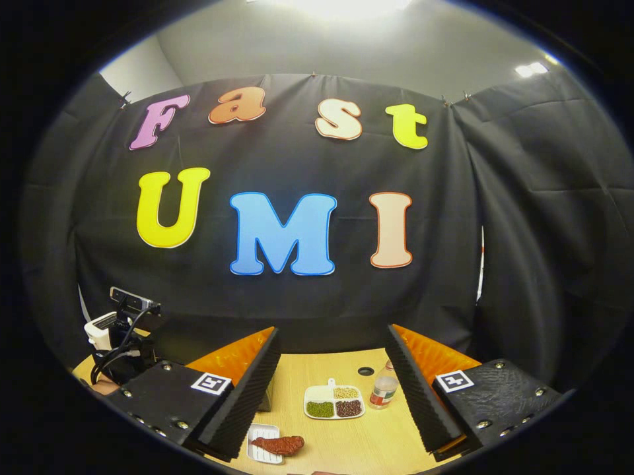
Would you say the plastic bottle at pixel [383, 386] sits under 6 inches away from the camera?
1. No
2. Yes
1
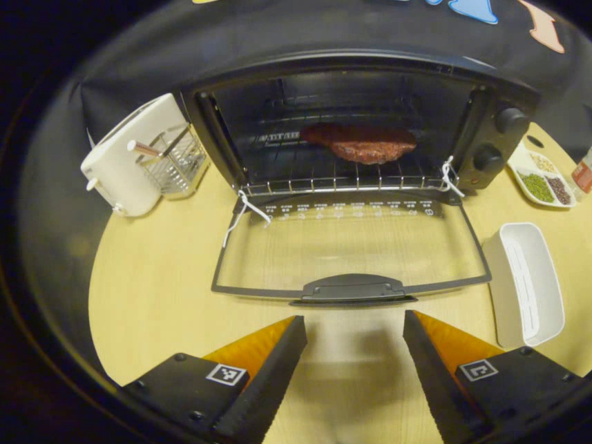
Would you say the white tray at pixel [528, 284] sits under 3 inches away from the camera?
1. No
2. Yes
1
